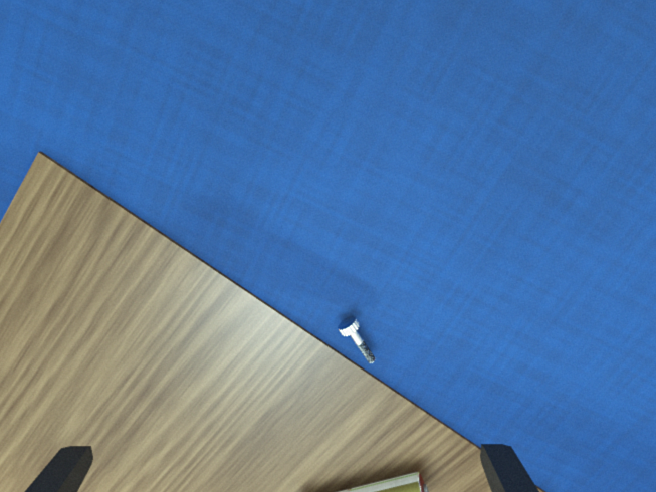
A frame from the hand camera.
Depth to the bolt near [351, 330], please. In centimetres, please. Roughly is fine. ~18 cm
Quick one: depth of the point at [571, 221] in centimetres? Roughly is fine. ~17 cm
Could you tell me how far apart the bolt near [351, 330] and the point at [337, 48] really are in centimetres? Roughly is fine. ~9 cm
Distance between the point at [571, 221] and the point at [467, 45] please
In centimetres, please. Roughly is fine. ~6 cm
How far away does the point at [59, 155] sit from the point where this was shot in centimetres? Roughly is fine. ~16 cm
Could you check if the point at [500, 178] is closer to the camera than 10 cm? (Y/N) N
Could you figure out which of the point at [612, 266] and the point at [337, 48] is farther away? the point at [612, 266]
